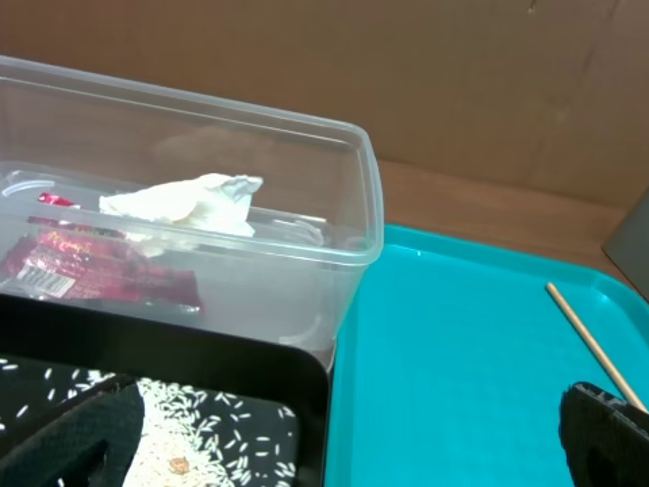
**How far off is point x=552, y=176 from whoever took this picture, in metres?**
0.619 m

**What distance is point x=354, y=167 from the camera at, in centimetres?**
35.7 cm

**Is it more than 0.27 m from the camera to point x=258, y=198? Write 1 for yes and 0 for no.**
1

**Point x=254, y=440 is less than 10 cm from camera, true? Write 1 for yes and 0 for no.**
0

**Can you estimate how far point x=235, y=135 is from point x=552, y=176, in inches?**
18.5 in

